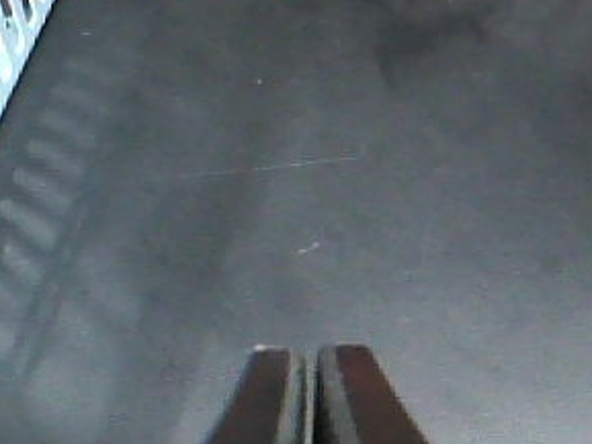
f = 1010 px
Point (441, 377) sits 40.2 centimeters from the camera.
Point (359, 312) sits 41.7 centimeters from the camera.
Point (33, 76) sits 48.1 centimeters from the camera.
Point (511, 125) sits 45.7 centimeters from the camera.
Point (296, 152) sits 45.5 centimeters from the camera.
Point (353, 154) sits 45.3 centimeters from the camera.
